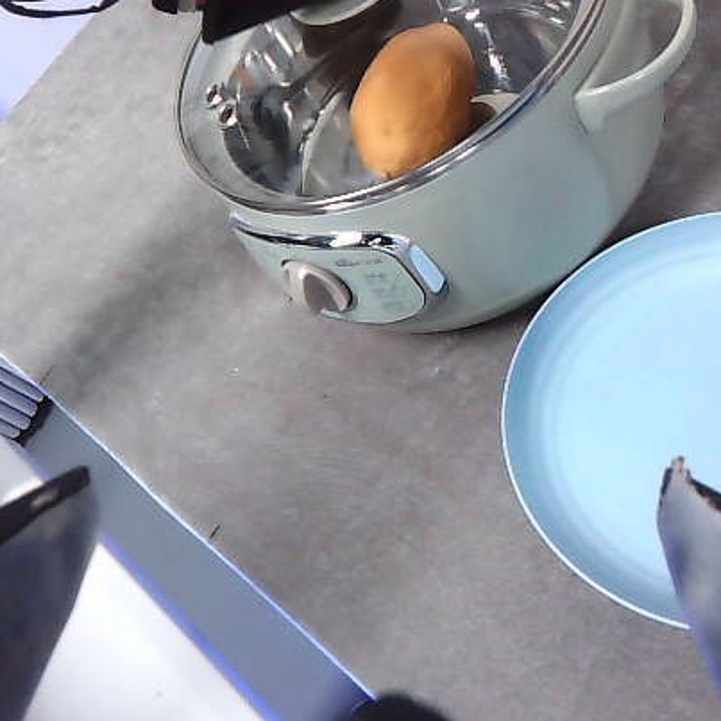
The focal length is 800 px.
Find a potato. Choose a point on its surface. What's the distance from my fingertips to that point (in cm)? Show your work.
Where the fingertips would meet: pixel (380, 489), depth ≈ 13.4 cm
Potato: pixel (414, 99), depth ≈ 42.4 cm
Forward = object depth - fingertip depth = 42.4 - 13.4 = 29.0 cm
Right of the fingertips ≈ 1.7 cm
Down from the fingertips ≈ -14.9 cm
Distance = sqrt(forward^2 + right^2 + down^2) = sqrt(29.0^2 + 1.7^2 + (-14.9)^2) = 32.6 cm
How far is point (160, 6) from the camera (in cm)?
40.0
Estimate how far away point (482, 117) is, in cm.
46.4
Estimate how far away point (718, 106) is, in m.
0.461
